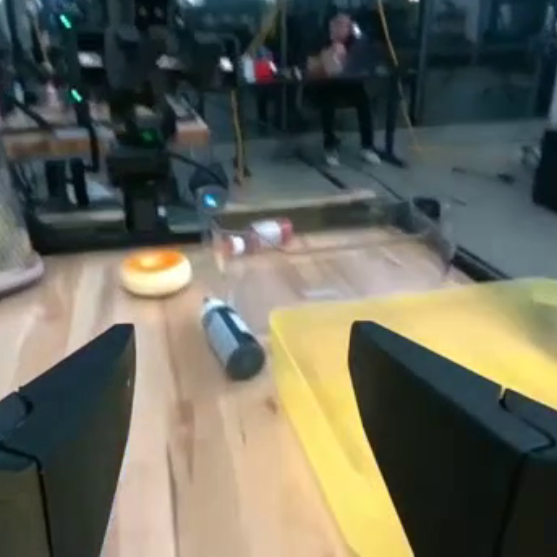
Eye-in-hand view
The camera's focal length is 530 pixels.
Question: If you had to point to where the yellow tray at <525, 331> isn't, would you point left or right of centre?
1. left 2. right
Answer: 1

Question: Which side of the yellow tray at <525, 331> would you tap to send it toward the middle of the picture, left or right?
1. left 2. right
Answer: 2

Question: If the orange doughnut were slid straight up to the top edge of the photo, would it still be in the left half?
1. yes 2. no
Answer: 1

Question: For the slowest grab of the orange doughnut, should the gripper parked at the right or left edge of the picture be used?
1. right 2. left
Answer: 1

